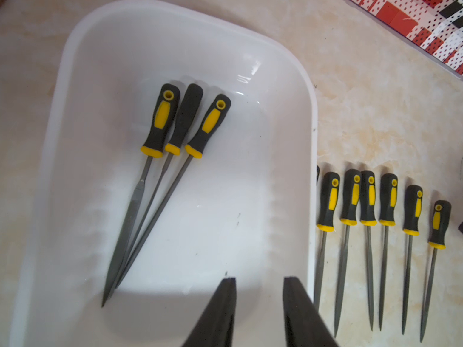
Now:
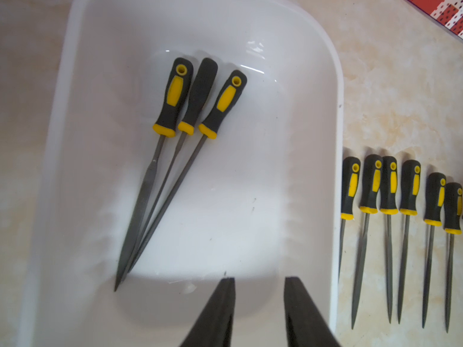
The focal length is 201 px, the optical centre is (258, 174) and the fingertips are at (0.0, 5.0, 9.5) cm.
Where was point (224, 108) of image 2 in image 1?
[209, 130]
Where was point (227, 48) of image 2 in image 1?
[212, 74]
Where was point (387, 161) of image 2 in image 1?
[365, 175]
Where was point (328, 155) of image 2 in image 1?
[304, 173]
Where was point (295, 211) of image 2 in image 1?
[278, 226]
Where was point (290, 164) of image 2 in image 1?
[272, 181]
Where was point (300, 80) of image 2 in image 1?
[280, 102]
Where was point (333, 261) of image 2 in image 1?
[309, 274]
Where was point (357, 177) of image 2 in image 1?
[337, 191]
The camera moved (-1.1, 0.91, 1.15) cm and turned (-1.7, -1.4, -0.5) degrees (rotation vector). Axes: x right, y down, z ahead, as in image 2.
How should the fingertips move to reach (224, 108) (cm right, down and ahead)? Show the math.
Same point in image 1: (209, 130)
Lens distortion: small, but non-square pixels can throw off triangulation
Depth by eye ~ 17.0 cm
Right of the camera ~ -2.8 cm
Down from the camera ~ -5.2 cm
Offset = (right, down, depth) - fingertips = (-2.8, -5.2, 17.0) - (0.0, 5.0, 9.5) = (-2.8, -10.2, 7.5) cm
Between the fingers? no
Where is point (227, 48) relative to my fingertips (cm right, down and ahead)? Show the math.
Same point in image 1: (212, 74)
Lens distortion: small, but non-square pixels can throw off triangulation
Depth by eye ~ 17.7 cm
Right of the camera ~ -2.7 cm
Down from the camera ~ -10.4 cm
Offset = (right, down, depth) - fingertips = (-2.7, -10.4, 17.7) - (0.0, 5.0, 9.5) = (-2.7, -15.4, 8.2) cm
Between the fingers? no
